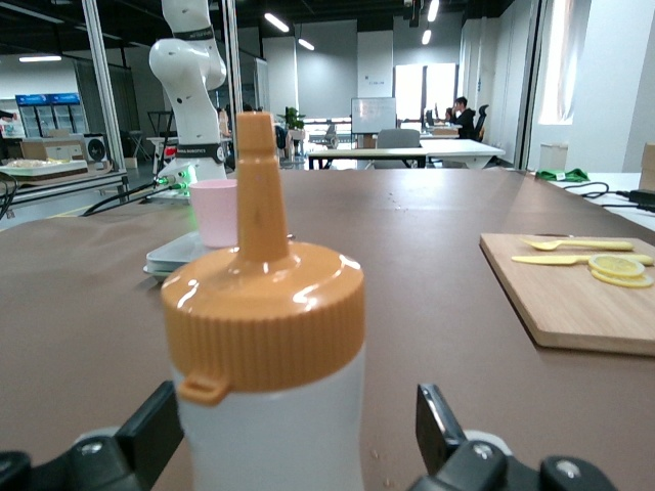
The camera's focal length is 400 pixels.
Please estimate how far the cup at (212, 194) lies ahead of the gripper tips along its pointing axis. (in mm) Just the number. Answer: 344
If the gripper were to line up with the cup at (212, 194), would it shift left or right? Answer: left
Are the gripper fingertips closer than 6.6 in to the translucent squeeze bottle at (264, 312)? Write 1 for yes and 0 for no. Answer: 1
